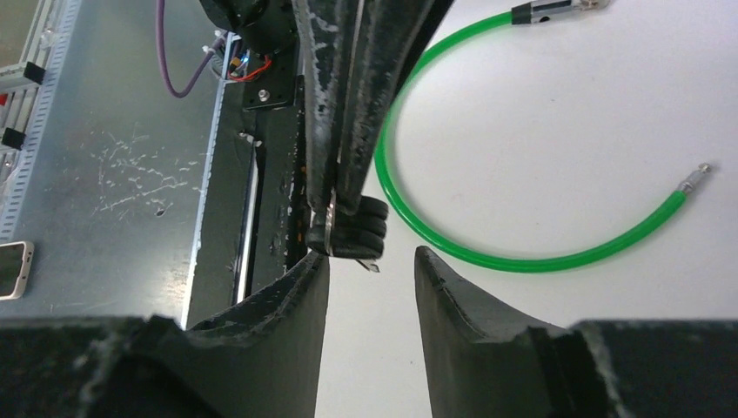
Q: Estimate the distance between the camera and point [477, 160].
A: 37.6cm
Q: Point [41, 284] or point [718, 291]: which one is farther away from the camera?
A: Point [41, 284]
Q: Depth of point [50, 204] from the viewer?
A: 54.5cm
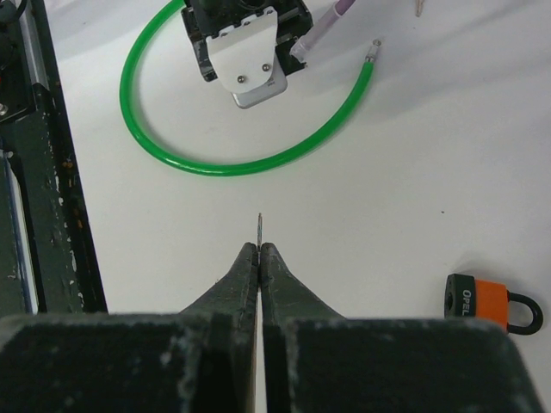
Q: Estimate the distance between the camera and point [442, 281].
A: 33.0cm
Q: Point [327, 297] or point [101, 117]: which one is farther away from the camera?
A: Point [101, 117]
Q: Depth of point [501, 203] from the viewer?
A: 34.3cm
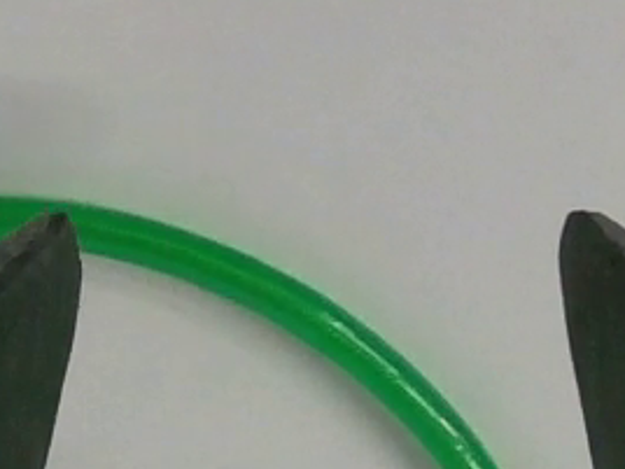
Q: Estimate the distance between the camera and point [336, 3].
A: 24.2cm
Q: Point [89, 110] or point [616, 414]: which one is farther away from the camera?
A: Point [89, 110]
Q: Depth of point [239, 404] from the viewer?
A: 26.7cm
